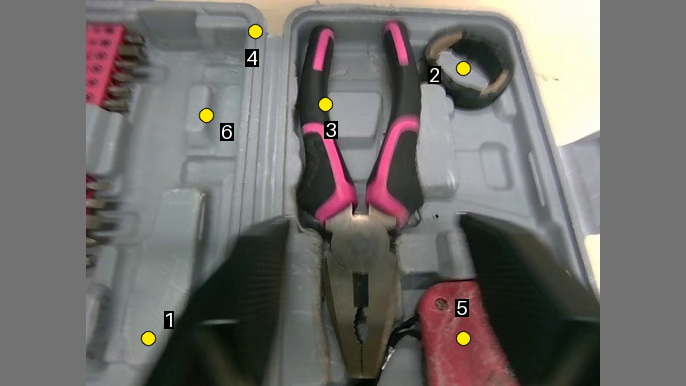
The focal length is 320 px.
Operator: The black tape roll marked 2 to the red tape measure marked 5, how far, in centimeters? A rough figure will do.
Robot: about 13 centimeters
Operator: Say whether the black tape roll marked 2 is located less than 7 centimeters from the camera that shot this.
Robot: no
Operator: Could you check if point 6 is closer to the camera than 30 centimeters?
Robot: yes
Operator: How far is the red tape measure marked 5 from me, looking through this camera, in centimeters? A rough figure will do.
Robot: about 10 centimeters
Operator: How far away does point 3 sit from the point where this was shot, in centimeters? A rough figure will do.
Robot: about 14 centimeters
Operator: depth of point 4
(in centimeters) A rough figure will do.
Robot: about 15 centimeters
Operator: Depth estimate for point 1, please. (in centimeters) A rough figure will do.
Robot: about 10 centimeters
